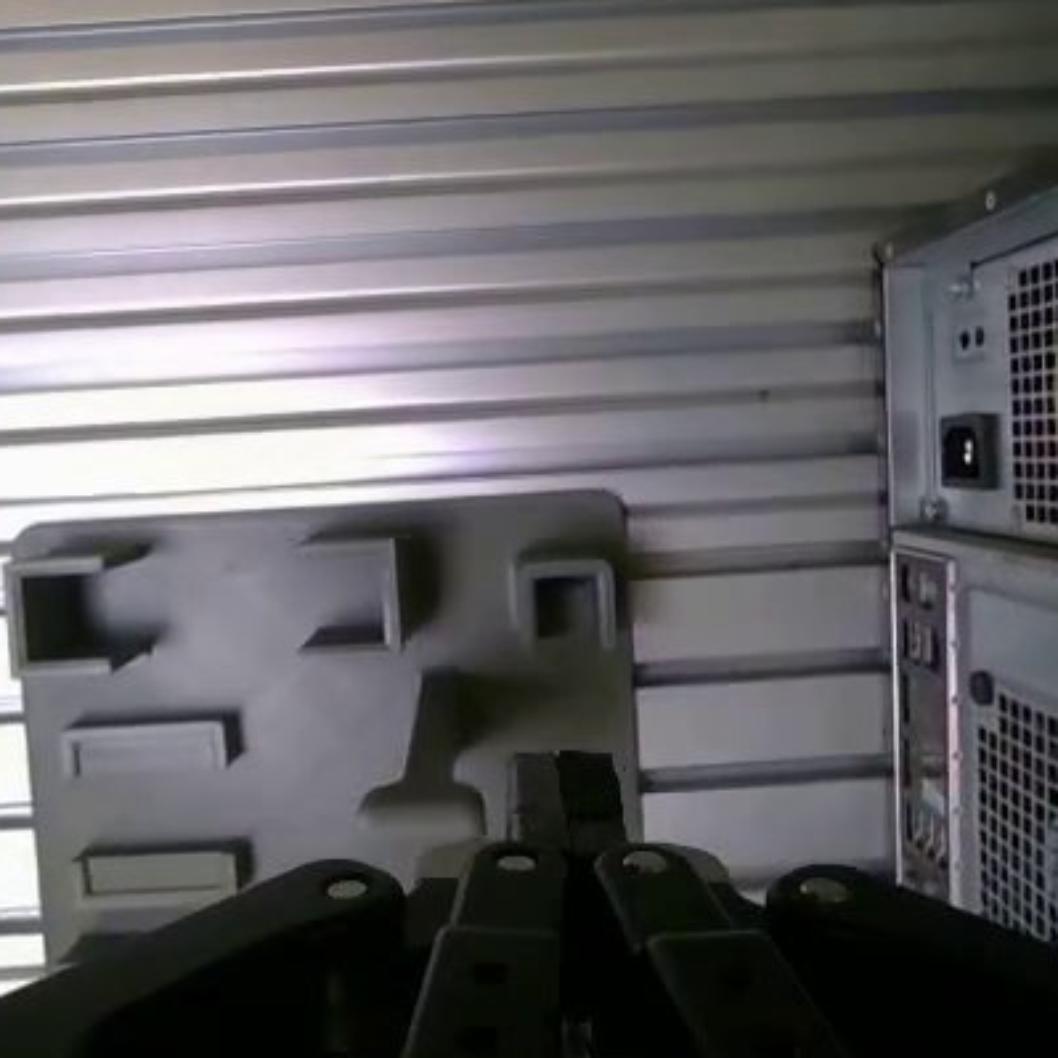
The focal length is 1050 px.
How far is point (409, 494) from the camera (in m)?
0.374
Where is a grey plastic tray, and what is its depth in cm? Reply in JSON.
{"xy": [266, 693], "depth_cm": 37.1}
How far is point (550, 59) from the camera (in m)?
0.364
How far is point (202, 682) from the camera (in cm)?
37.0
